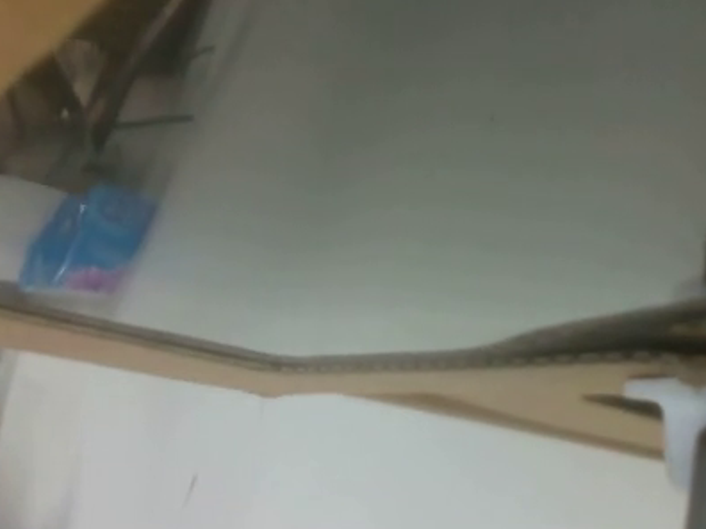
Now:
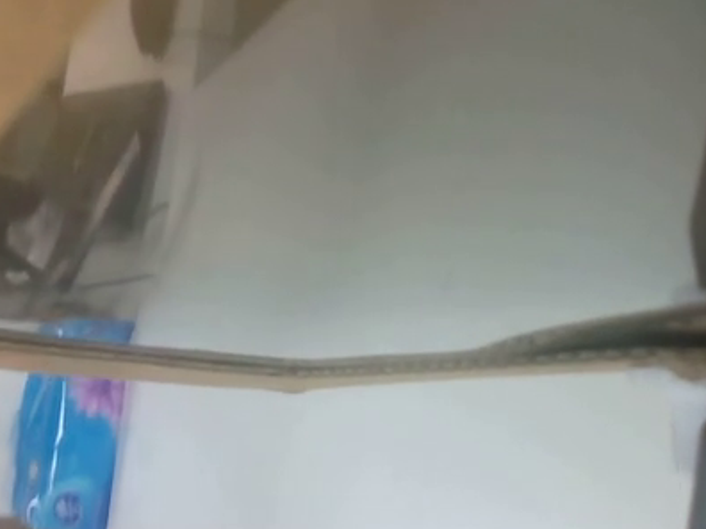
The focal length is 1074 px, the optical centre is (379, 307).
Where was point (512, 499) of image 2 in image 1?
out of view
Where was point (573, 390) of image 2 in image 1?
out of view
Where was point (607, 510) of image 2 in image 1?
out of view
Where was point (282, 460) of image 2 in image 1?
out of view
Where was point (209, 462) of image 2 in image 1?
out of view
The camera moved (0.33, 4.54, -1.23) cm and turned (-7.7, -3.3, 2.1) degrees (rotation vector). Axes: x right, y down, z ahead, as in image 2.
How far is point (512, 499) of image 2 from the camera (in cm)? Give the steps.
Same point in image 1: out of view, so can't triangulate
Estimated depth ≈ 43.3 cm
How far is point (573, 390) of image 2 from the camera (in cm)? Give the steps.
Same point in image 1: out of view, so can't triangulate
Estimated depth ≈ 41.2 cm
